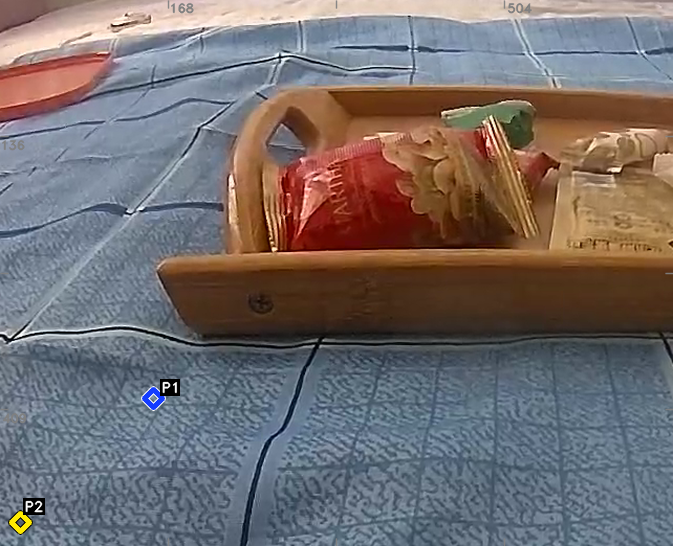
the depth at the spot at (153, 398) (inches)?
8.5 inches

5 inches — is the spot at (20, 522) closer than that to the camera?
no

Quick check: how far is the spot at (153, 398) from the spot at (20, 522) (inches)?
2.3 inches

